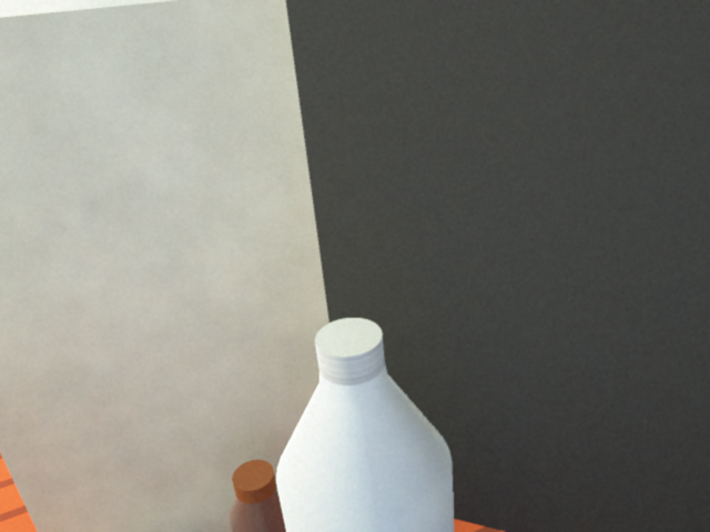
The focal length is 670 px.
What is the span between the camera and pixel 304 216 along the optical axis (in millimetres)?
451

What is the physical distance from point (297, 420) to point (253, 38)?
290mm

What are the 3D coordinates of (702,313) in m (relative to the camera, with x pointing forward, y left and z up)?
(0.313, -0.164, -0.022)

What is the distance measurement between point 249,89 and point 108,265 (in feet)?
0.503

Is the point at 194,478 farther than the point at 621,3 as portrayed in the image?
Yes

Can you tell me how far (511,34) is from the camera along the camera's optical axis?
287mm

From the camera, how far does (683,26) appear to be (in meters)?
0.260

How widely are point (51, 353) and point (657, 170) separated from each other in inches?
16.09

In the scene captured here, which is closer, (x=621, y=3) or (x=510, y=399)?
(x=621, y=3)

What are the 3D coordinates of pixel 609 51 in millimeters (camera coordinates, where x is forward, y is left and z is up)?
(275, -105, 89)

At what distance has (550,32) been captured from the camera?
281 millimetres

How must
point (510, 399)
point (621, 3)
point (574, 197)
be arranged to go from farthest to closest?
point (510, 399), point (574, 197), point (621, 3)

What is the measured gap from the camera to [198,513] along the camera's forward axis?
570mm

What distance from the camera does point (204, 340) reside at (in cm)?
49.0

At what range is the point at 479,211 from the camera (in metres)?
0.333

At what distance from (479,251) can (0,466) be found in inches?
23.55

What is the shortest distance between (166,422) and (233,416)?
5.0 cm

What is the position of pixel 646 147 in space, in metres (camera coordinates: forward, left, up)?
(0.288, -0.126, 0.051)

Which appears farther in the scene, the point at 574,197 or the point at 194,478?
the point at 194,478

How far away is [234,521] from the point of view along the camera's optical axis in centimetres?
49.4

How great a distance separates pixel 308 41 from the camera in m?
0.326

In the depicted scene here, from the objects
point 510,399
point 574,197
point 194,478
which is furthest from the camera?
point 194,478

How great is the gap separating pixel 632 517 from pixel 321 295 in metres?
0.243
